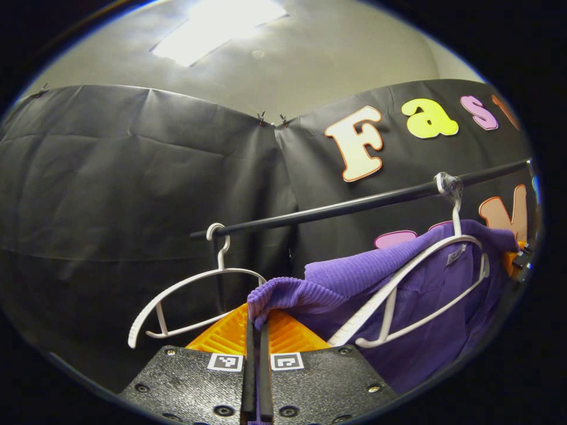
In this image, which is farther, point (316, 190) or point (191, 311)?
point (316, 190)

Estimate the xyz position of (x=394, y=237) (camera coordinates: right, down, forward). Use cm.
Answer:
(36.0, 8.8, 52.7)

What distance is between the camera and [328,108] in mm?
786

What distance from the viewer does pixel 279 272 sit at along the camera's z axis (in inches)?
26.11

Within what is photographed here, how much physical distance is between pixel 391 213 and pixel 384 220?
0.114 ft

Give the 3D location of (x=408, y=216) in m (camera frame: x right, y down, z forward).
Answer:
(0.405, 0.015, 0.513)

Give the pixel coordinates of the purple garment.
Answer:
[435, 330]

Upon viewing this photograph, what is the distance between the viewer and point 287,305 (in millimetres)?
108

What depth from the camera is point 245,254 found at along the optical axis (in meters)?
0.561

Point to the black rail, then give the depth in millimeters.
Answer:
[352,207], 209 millimeters

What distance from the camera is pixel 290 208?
0.790 m

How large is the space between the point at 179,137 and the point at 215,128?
6.92 inches

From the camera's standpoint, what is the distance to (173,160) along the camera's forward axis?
0.435m

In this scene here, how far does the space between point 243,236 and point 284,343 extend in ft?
1.682

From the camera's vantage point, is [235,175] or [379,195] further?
[235,175]

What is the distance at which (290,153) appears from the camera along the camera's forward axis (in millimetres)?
893

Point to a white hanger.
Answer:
(411, 296)

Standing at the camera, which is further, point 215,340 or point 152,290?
point 152,290

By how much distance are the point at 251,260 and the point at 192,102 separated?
69.9 centimetres

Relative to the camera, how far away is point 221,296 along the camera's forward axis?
0.896ft
